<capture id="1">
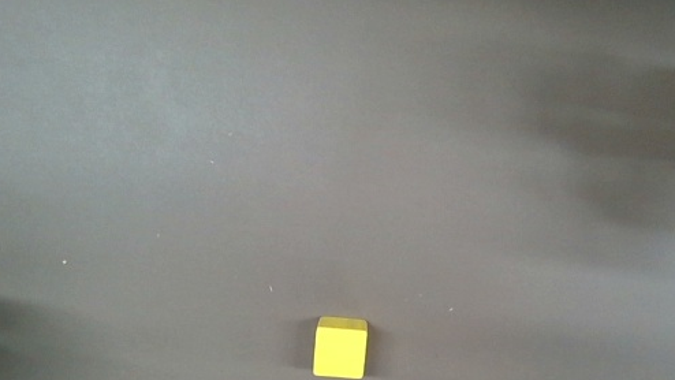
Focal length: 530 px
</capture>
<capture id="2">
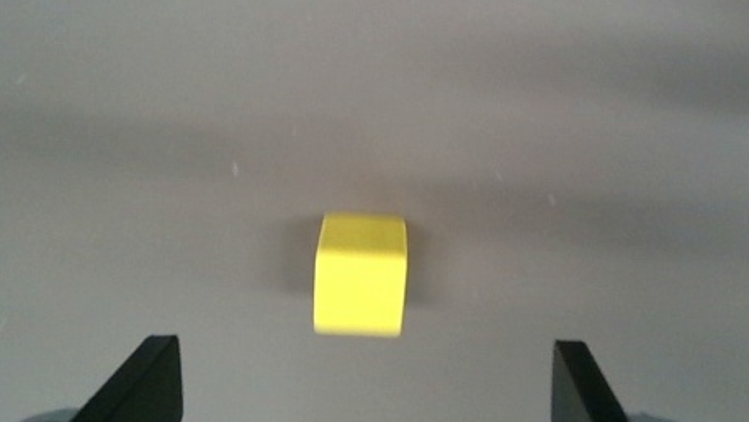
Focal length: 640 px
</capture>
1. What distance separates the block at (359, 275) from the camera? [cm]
34.5 centimeters, roughly.
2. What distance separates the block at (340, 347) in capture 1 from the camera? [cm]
51.8 centimeters.
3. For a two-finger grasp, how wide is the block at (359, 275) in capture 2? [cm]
Maybe 5.1 centimeters.
